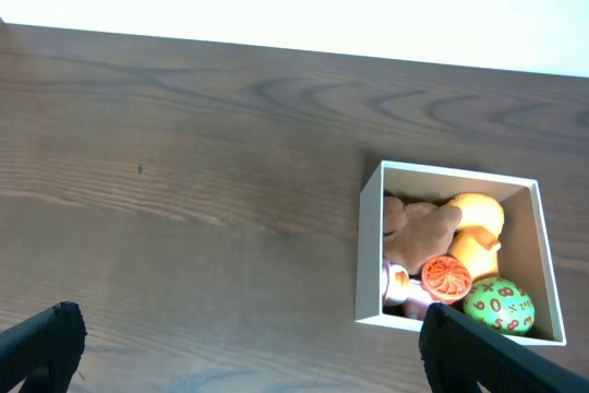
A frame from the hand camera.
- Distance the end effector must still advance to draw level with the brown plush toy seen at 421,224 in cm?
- 29.5 cm
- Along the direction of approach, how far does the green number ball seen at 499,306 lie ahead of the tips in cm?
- 21.3 cm
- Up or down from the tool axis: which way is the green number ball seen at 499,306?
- down
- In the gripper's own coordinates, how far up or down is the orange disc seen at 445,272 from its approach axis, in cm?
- 18.3 cm down
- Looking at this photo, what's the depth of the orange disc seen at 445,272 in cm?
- 40.4 cm
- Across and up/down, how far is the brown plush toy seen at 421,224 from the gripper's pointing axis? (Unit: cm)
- 21.1 cm right / 14.4 cm down
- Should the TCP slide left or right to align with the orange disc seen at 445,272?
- right
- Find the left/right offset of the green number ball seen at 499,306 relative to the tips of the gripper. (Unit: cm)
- 26.9 cm right
